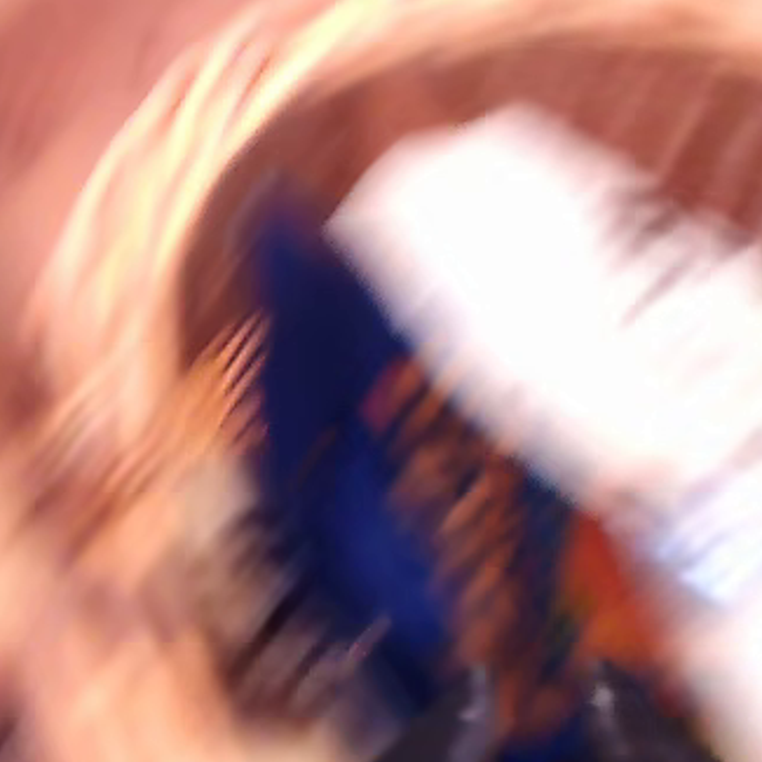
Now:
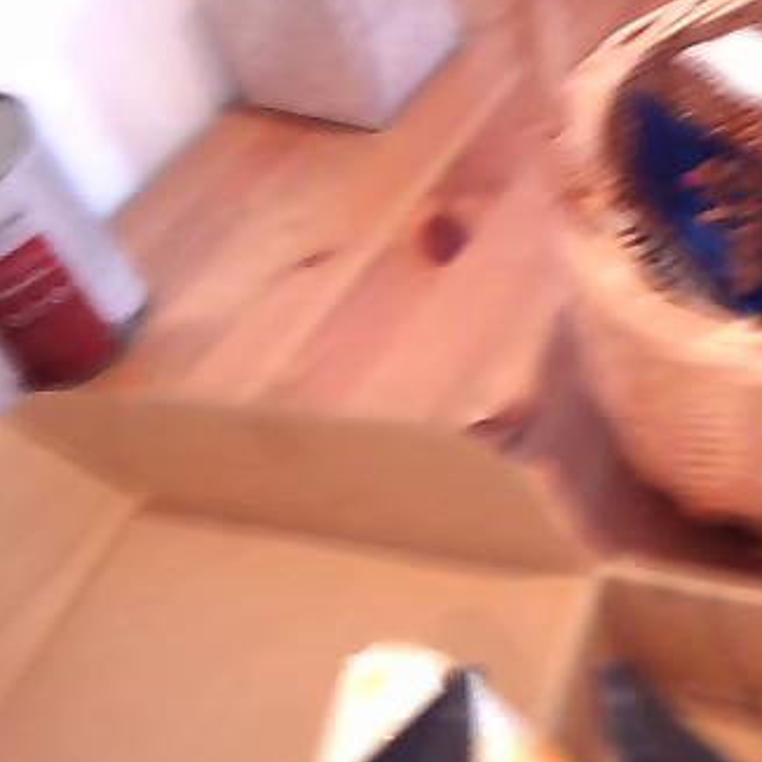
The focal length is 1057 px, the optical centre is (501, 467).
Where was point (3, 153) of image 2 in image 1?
out of view
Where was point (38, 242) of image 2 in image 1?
out of view
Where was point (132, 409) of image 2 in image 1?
out of view
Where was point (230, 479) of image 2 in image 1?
out of view
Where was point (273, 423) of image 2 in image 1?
out of view
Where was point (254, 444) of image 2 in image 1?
out of view
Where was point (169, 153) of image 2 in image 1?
out of view
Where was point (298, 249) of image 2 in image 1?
out of view
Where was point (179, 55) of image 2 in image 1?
out of view
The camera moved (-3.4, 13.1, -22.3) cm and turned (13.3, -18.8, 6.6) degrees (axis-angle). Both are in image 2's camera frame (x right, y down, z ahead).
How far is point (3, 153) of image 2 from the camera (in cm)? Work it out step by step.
In image 1: out of view, so can't triangulate
Estimated depth ≈ 49.4 cm
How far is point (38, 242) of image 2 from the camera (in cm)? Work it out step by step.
In image 1: out of view, so can't triangulate
Estimated depth ≈ 50.1 cm
